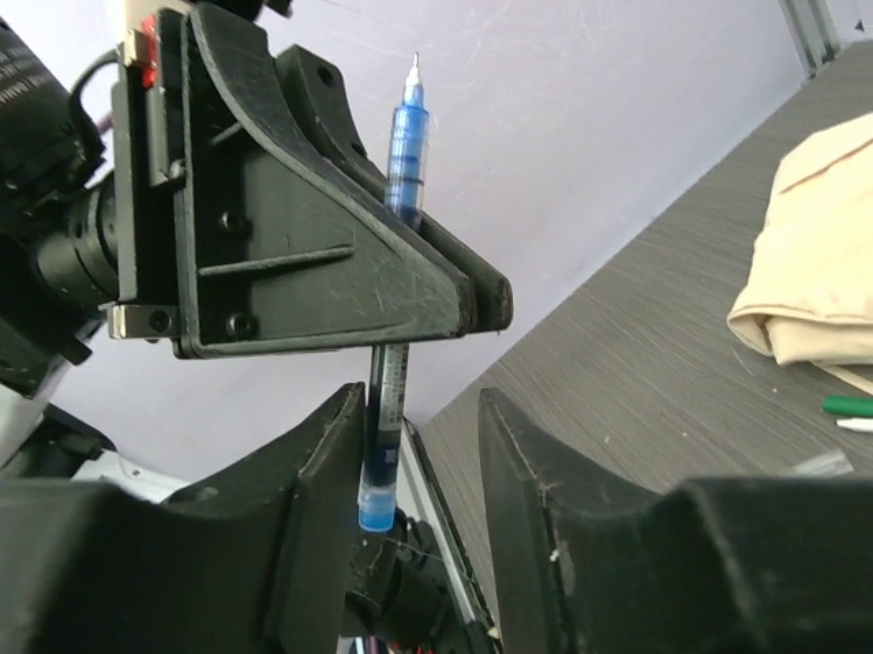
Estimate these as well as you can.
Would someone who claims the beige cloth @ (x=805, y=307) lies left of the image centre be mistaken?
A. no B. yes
B. yes
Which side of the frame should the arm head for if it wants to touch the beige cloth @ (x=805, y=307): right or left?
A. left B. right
B. right
